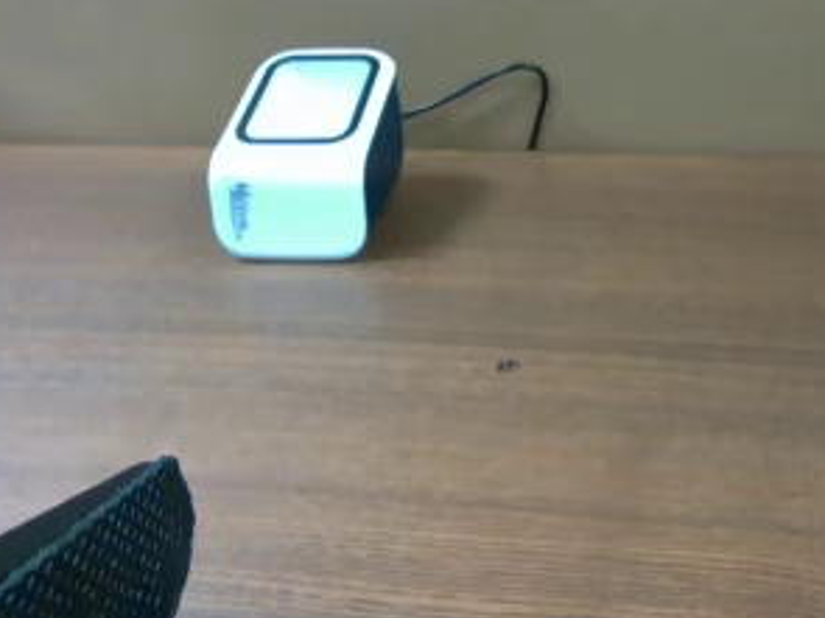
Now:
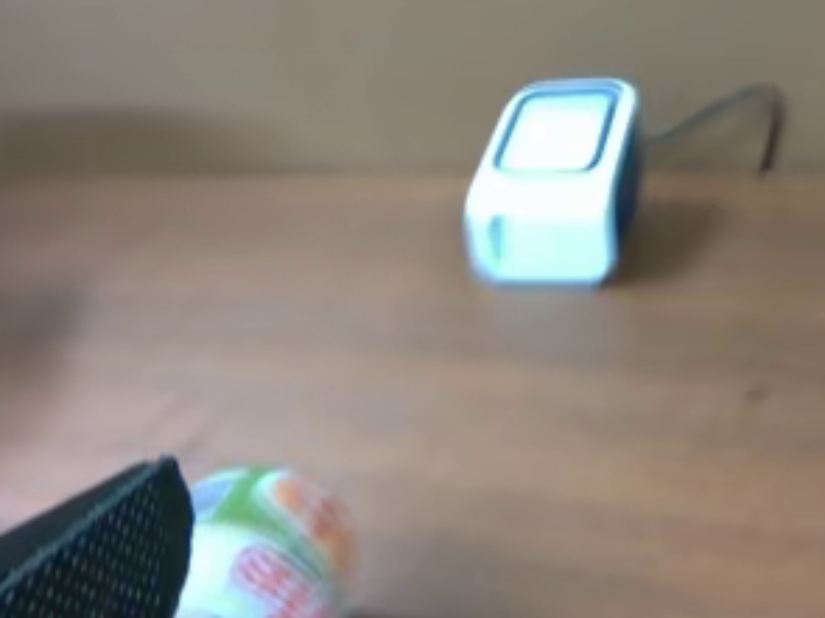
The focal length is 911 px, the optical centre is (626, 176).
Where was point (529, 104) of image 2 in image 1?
[280, 71]
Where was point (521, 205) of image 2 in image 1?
[268, 176]
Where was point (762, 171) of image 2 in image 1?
[527, 147]
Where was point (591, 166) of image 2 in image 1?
[346, 135]
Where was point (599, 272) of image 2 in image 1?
[353, 247]
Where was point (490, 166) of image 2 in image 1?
[234, 135]
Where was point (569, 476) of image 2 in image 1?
[305, 456]
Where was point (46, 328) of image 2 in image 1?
out of view
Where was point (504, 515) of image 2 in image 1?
[231, 501]
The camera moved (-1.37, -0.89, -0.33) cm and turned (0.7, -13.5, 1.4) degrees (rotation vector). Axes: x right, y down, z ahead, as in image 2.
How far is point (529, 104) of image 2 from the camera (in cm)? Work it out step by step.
In image 1: (280, 71)
Lens distortion: small
With the camera's turn undone = (280, 71) rotated by (-0.7, 13.5, -1.4) degrees = (507, 93)
Shift in x = 507 - 529 = -22 px
Pixels from centre = 507 - 626 = -119 px
Depth = (focal length * move right - pixels from centre * move ahead) / shift = (911 * (-1.37) - (-119) * (-0.33)) / (-22) = (-1248.07 - 39.27) / (-22) = -1287.34 / (-22) = 58.5 cm
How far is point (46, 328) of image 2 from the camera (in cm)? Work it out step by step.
In image 1: out of view, so can't triangulate
Depth by eye ≈ 59.2 cm
